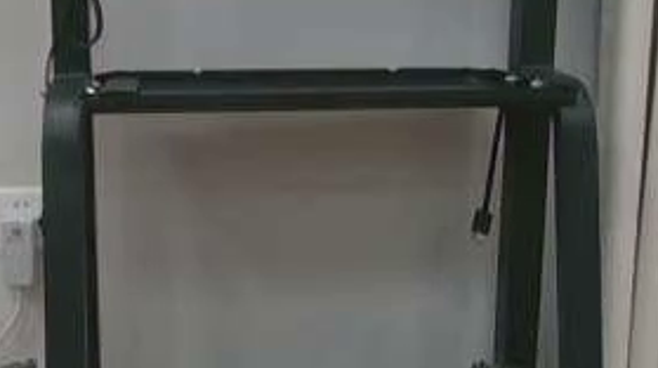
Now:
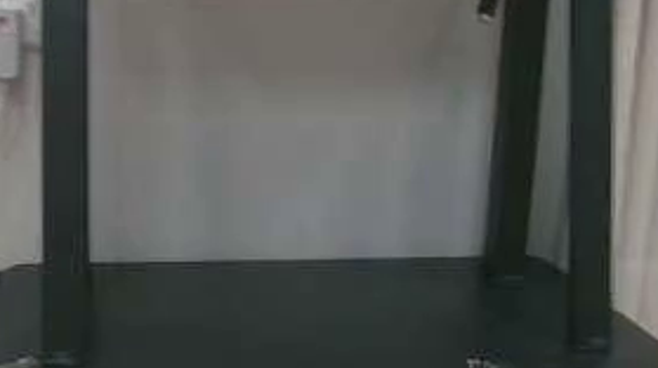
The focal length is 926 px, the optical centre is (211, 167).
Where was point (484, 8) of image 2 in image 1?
[479, 225]
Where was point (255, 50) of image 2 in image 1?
[261, 248]
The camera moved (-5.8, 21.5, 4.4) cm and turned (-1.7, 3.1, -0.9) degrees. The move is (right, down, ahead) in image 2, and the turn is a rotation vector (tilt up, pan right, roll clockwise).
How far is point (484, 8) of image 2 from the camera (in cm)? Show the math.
Same point in image 1: (479, 225)
Lens distortion: small
Without the rotation = (479, 225) rotated by (1.7, -3.1, 0.9) degrees = (424, 201)
Disparity in y = 201 − 8 = 193 px
Pixels from centre = 201 − 167 = 34 px
Depth = (focal length × move down − pixels from centre × move ahead) / disparity = (926 × 21.5 − 34 × 4.4) / 193 = (19909 − 149.6) / 193 = 19759.4 / 193 = 102.4 cm
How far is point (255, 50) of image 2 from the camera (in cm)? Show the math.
Same point in image 1: (261, 248)
Lens distortion: small
Without the rotation = (261, 248) rotated by (1.7, -3.1, 0.9) degrees = (210, 221)
Disparity in y = 221 − 50 = 171 px
Pixels from centre = 221 − 167 = 54 px
Depth = (focal length × move down − pixels from centre × move ahead) / disparity = (926 × 21.5 − 54 × 4.4) / 171 = (19909 − 237.6) / 171 = 19671.4 / 171 = 115.0 cm
